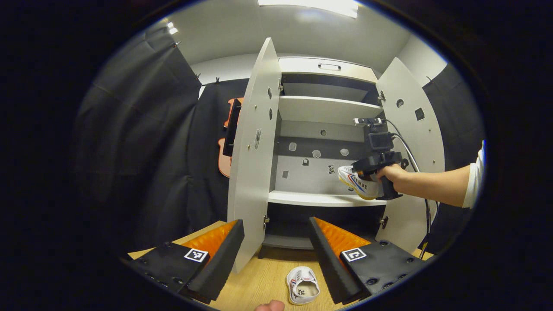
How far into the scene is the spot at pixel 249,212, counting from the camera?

Somewhere near 28.0 centimeters.

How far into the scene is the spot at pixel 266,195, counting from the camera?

Somewhere near 42.3 centimeters.

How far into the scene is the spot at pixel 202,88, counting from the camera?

Somewhere near 105.7 centimeters.

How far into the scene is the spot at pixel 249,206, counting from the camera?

Somewhere near 27.6 centimeters.

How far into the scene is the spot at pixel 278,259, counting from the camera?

Somewhere near 43.2 centimeters.

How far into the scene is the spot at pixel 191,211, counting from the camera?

Somewhere near 81.8 centimeters.

